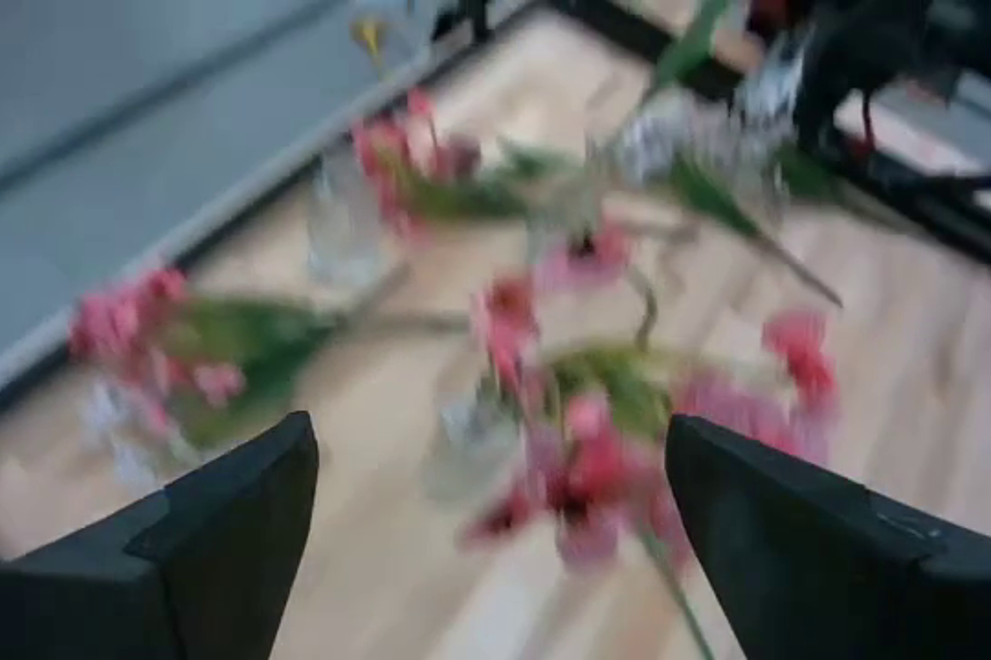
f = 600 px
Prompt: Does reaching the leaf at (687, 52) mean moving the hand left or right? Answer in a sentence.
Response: The lateral correction needed for the leaf at (687, 52) is to the right.

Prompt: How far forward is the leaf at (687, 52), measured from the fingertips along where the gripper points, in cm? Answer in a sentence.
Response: Along the gripper's pointing direction, the leaf at (687, 52) lies ahead of the fingertips by 36.2 centimeters.

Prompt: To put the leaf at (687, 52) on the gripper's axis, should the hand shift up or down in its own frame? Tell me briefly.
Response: Move the gripper up.

